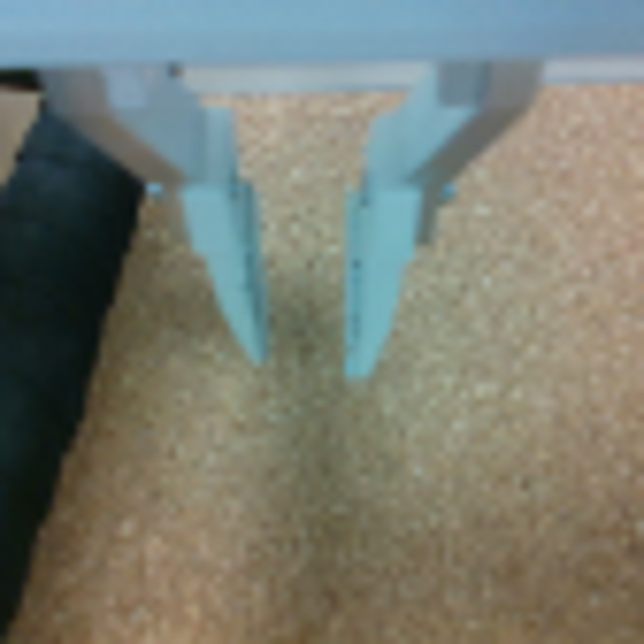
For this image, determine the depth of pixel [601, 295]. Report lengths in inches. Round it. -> 14
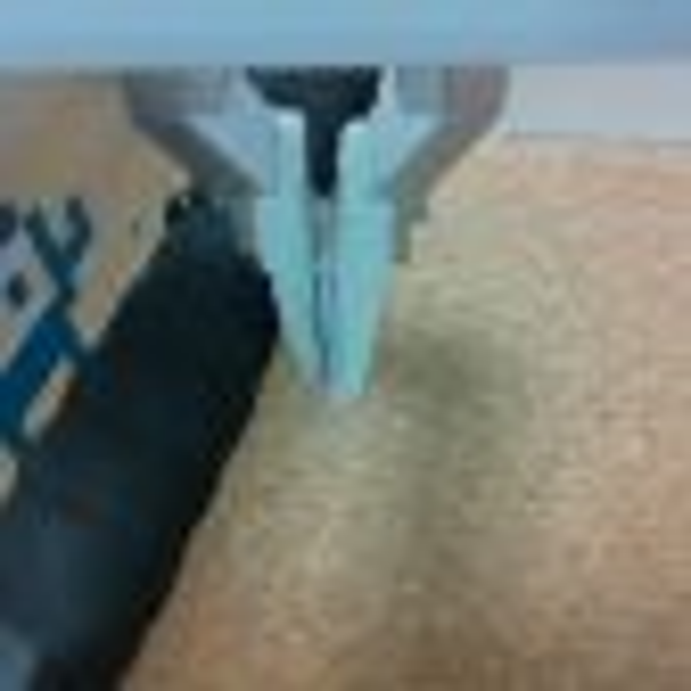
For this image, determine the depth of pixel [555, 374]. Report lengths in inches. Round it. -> 14
